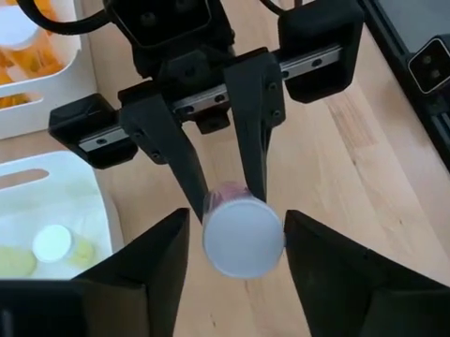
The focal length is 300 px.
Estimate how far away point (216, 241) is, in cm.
9.7
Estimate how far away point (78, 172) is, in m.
0.245
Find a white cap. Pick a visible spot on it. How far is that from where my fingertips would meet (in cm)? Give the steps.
Where the fingertips would meet: pixel (239, 224), depth ≈ 11.0 cm
White cap: pixel (243, 239), depth ≈ 9.6 cm
Forward = object depth − fingertip depth = 9.6 − 11.0 = -1.4 cm
Right of the fingertips ≈ 0.0 cm
Down from the fingertips ≈ 0.3 cm
Distance = √(forward² + right² + down²) = √((-1.4)² + 0.0² + 0.3²) = 1.4 cm
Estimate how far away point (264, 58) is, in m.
0.158
